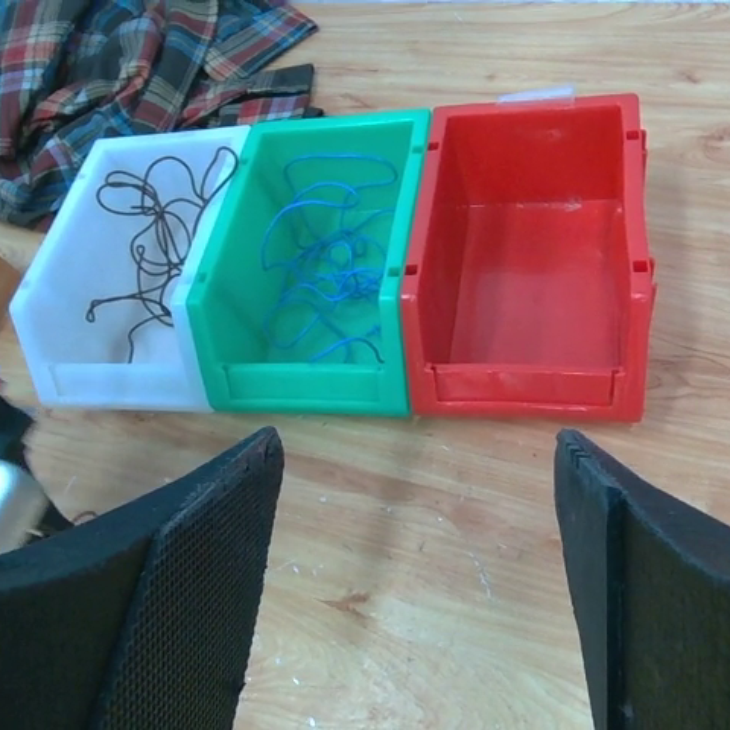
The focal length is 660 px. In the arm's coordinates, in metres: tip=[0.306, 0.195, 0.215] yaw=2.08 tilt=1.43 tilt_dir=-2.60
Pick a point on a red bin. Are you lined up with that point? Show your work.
Red bin: pixel (522, 380)
Spot straight below the gripper: (517, 619)
Offset right in the picture ~ 0.013 m
Offset up in the picture ~ 0.106 m
Picture right, in the arm's axes = (cos(yaw), sin(yaw)) = (cos(2.08), sin(2.08)) = (-0.487, 0.873)
Picture up, in the arm's axes = (-sin(yaw), cos(yaw)) = (-0.873, -0.487)
Move = offset right * picture right + offset up * picture up = 0.013 * (-0.487, 0.873) + 0.106 * (-0.873, -0.487) = (-0.099, -0.040) m
New position = tip + move = (0.306, 0.195) + (-0.099, -0.040) = (0.207, 0.155) m
Length of the move = sqrt((-0.099)**2 + (-0.040)**2) = 0.107 m
Lined up (within 0.02 m)? 0.107 >= 0.02, so no
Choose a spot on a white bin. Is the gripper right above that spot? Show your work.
White bin: pixel (57, 327)
Spot straight below the gripper: (517, 619)
Offset right in the picture ~ -0.272 m
Offset up in the picture ~ 0.169 m
Picture right, in the arm's axes = (cos(yaw), sin(yaw)) = (cos(2.08), sin(2.08)) = (-0.487, 0.873)
Picture up, in the arm's axes = (-sin(yaw), cos(yaw)) = (-0.873, -0.487)
Move = offset right * picture right + offset up * picture up = -0.272 * (-0.487, 0.873) + 0.169 * (-0.873, -0.487) = (-0.015, -0.320) m
New position = tip + move = (0.306, 0.195) + (-0.015, -0.320) = (0.291, -0.125) m
Length of the move = sqrt((-0.015)**2 + (-0.320)**2) = 0.320 m
Lined up (within 0.02 m)? 0.320 >= 0.02, so no
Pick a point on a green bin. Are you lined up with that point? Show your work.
Green bin: pixel (309, 388)
Spot straight below the gripper: (517, 619)
Offset right in the picture ~ -0.104 m
Offset up in the picture ~ 0.115 m
Picture right, in the arm's axes = (cos(yaw), sin(yaw)) = (cos(2.08), sin(2.08)) = (-0.487, 0.873)
Picture up, in the arm's axes = (-sin(yaw), cos(yaw)) = (-0.873, -0.487)
Move = offset right * picture right + offset up * picture up = -0.104 * (-0.487, 0.873) + 0.115 * (-0.873, -0.487) = (-0.050, -0.147) m
New position = tip + move = (0.306, 0.195) + (-0.050, -0.147) = (0.256, 0.048) m
Length of the move = sqrt((-0.050)**2 + (-0.147)**2) = 0.155 m
Lined up (within 0.02 m)? 0.155 >= 0.02, so no
